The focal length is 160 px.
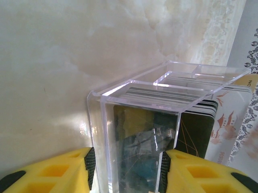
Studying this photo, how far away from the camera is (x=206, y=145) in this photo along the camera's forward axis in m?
0.084

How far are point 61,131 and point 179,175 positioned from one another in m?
0.059

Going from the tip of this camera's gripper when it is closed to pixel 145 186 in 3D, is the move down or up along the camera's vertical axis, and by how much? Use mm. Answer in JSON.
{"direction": "down", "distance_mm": 26}

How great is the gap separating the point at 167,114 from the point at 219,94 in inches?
1.69

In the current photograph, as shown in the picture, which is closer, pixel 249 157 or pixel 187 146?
pixel 187 146

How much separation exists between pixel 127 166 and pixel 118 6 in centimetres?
9.8

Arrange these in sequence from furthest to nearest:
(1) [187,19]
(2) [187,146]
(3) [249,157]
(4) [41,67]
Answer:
(3) [249,157] > (1) [187,19] > (2) [187,146] > (4) [41,67]

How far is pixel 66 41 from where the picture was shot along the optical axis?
0.069 m

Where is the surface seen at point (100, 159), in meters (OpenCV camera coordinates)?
(-0.018, 0.044, 0.112)

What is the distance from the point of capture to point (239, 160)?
50.7 cm

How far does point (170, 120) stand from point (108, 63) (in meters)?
0.047

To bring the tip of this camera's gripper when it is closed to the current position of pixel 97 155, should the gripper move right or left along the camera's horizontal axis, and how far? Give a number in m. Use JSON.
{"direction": "left", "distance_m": 0.021}

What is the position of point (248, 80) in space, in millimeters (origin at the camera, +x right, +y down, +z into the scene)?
(98, -14, 126)

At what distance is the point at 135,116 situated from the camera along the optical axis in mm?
91

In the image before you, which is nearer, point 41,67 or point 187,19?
point 41,67

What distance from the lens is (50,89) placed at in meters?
0.070

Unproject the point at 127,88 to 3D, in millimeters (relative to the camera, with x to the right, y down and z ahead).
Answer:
(1, -6, 104)

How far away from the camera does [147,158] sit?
0.096m

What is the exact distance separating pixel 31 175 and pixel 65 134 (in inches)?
1.00

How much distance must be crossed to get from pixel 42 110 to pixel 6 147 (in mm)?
19

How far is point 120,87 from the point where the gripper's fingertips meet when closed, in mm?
42

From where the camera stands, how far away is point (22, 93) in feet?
0.201

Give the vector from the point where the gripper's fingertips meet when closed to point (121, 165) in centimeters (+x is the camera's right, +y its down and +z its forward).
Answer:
(-0.4, 1.3, 1.5)

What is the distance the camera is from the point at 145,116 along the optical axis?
0.291 ft

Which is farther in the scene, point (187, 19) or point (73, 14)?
point (187, 19)

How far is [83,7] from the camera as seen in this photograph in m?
0.071

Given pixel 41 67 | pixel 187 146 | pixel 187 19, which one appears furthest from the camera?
pixel 187 19
